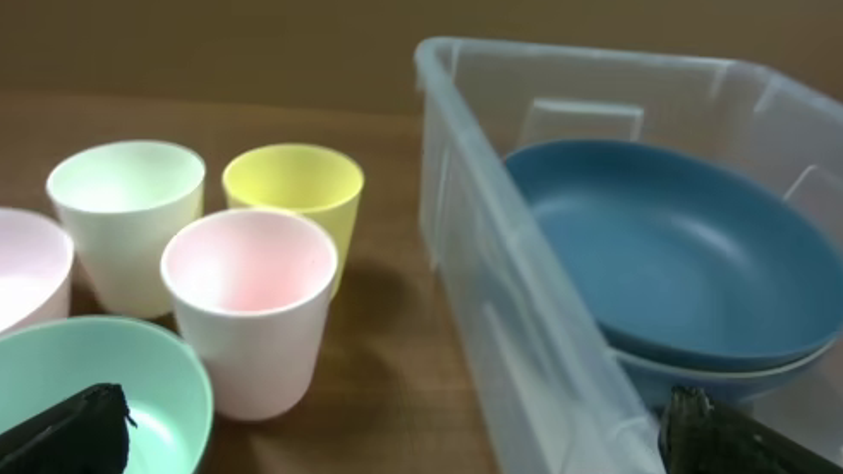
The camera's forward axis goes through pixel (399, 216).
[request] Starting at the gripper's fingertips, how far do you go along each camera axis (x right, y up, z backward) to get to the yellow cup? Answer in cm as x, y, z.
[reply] (-5.8, 5.6, -25.1)
